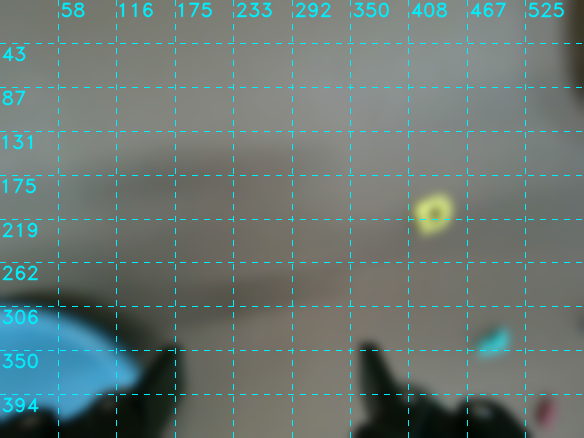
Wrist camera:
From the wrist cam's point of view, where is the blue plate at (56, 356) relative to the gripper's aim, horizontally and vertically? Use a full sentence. Depth aside, aligning with the blue plate at (56, 356) needs a move of 17.9 centimeters to the left and 5.3 centimeters down.
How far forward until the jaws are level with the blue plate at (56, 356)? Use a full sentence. The gripper's remaining advance to be level with the blue plate at (56, 356) is 10.9 centimeters.
